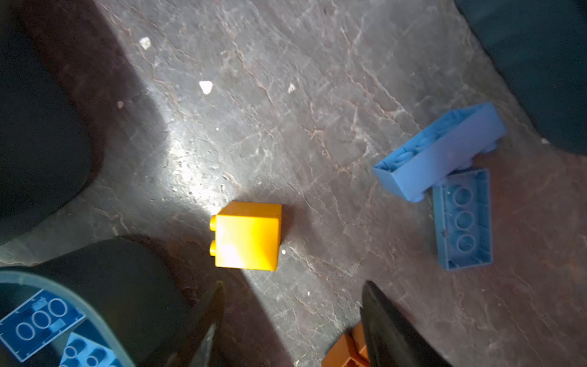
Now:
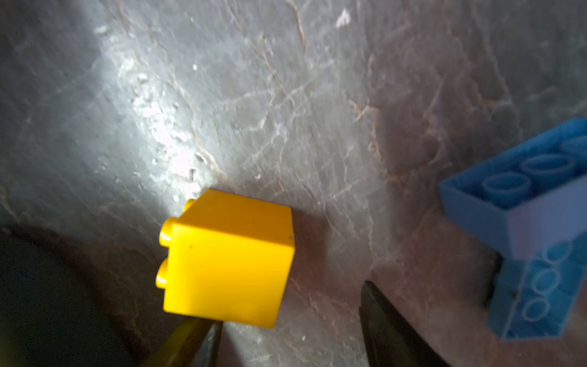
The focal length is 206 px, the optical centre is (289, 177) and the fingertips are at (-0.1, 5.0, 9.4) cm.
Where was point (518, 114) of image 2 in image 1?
[411, 115]
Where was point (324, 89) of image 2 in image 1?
[288, 125]
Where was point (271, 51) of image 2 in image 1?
[256, 112]
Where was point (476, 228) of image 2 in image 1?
[393, 189]
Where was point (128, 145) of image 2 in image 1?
[186, 178]
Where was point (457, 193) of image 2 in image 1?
[379, 170]
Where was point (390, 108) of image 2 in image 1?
[329, 128]
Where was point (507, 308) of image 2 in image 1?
[443, 245]
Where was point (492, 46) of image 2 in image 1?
[381, 82]
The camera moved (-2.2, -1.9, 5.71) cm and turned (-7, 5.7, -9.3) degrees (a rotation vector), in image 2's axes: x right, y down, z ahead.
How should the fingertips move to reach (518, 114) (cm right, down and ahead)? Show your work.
In image 1: (411, 115)
Lens distortion: small
Without the rotation = (411, 115) rotated by (7, -5.7, 9.3) degrees = (399, 110)
Parallax in x = 399 - 518 = -119 px
Pixels from centre = 399 - 289 = 110 px
Depth = (focal length * move right - pixels from centre * move ahead) / parallax = (206 * (-2.2) - 110 * 5.71) / (-119) = (-453.2 - 628.1) / (-119) = -1081.3 / (-119) = 9.1 cm
Right of the camera: about 10.1 cm
Down from the camera: about -2.6 cm
From the fingertips = (right, down, depth) - fingertips = (10.1, -2.6, 9.1) - (-0.1, 5.0, 9.4) = (10.2, -7.6, -0.3) cm
Between the fingers? no
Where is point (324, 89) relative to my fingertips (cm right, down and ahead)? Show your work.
In image 1: (288, 125)
Lens distortion: small
Without the rotation = (288, 125) rotated by (7, -5.7, 9.3) degrees = (278, 96)
Parallax in x = 278 - 324 = -46 px
Pixels from centre = 278 - 289 = -11 px
Depth = (focal length * move right - pixels from centre * move ahead) / parallax = (206 * (-2.2) - (-11) * 5.71) / (-46) = (-453.2 - (-62.81)) / (-46) = -390.39 / (-46) = 8.5 cm
Right of the camera: about 1.4 cm
Down from the camera: about -3.4 cm
From the fingertips = (right, down, depth) - fingertips = (1.4, -3.4, 8.5) - (-0.1, 5.0, 9.4) = (1.5, -8.4, -0.9) cm
Between the fingers? no
